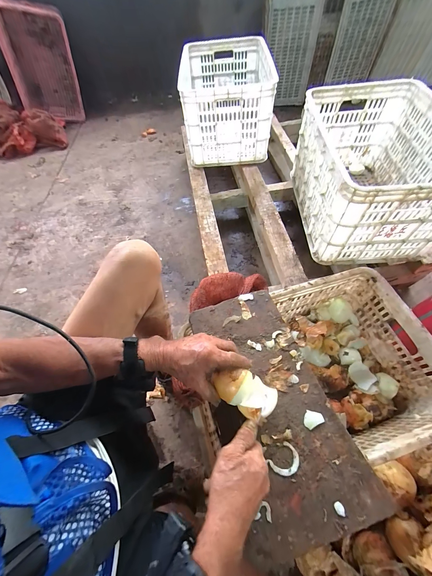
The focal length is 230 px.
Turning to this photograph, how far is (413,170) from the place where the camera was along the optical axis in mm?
735

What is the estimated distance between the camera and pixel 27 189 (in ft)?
4.061

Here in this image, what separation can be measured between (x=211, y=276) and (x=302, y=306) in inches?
11.18

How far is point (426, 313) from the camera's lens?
590 millimetres

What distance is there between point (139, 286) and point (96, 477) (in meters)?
0.275

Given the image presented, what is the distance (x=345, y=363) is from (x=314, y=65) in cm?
184.4

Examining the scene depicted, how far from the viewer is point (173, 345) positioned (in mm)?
390

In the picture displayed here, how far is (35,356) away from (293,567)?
70.4cm

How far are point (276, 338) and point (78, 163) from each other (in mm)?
1498

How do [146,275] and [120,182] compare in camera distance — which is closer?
[146,275]

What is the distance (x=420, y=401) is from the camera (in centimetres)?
53.0

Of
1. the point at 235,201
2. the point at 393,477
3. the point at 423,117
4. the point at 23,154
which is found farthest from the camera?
the point at 23,154

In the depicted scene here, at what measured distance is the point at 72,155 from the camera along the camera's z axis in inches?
55.58

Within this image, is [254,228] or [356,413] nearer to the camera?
[356,413]

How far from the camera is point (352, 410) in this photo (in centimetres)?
53.4

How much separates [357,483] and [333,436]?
6.6cm

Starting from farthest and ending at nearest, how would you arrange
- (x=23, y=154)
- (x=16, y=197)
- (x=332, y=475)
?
(x=23, y=154) → (x=16, y=197) → (x=332, y=475)

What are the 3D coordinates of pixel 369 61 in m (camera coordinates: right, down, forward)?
(0.985, -1.457, 1.469)

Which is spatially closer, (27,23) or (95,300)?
(95,300)

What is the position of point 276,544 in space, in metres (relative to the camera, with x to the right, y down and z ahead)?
(0.088, 0.373, 0.333)

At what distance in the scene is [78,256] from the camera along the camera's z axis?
3.281 feet

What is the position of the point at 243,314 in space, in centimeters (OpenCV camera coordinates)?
(6.1, 5.9, 51.4)

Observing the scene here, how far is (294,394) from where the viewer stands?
43.0 cm
